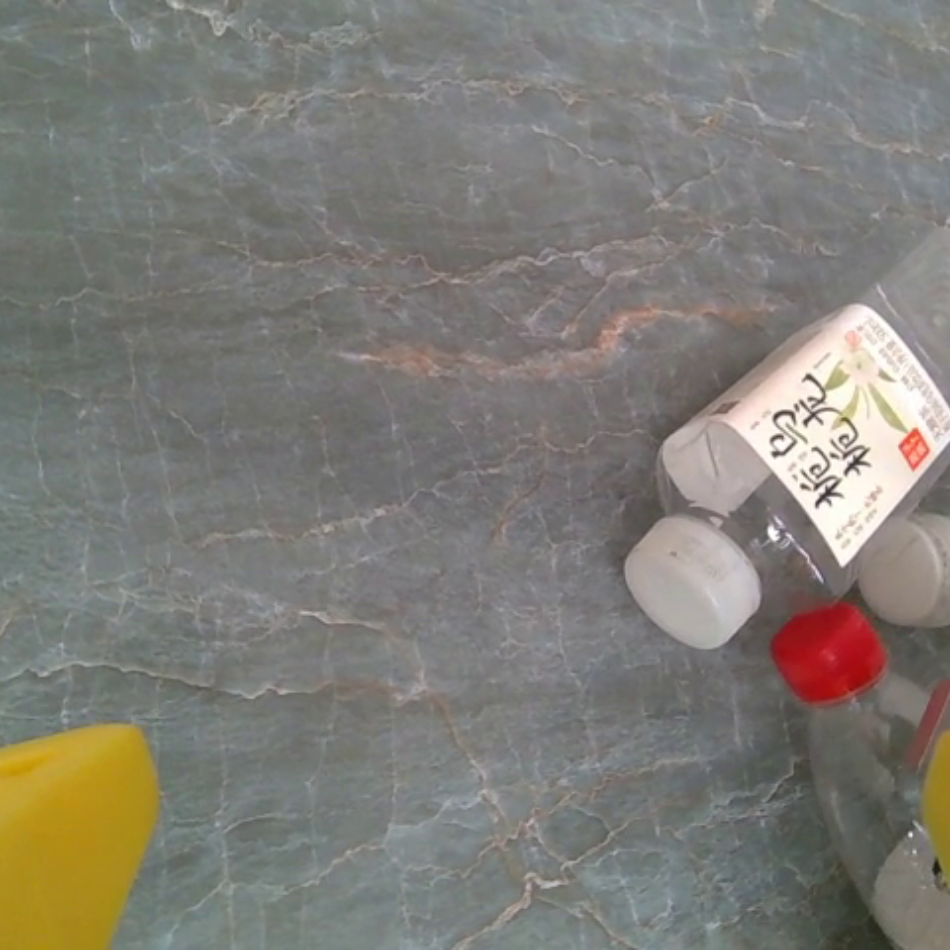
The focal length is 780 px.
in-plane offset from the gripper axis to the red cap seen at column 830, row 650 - right by 94 mm / down by 87 mm
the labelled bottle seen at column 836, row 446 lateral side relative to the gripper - right
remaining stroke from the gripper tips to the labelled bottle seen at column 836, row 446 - 159 mm
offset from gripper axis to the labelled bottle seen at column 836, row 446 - right by 94 mm / down by 27 mm
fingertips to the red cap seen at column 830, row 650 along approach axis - 132 mm
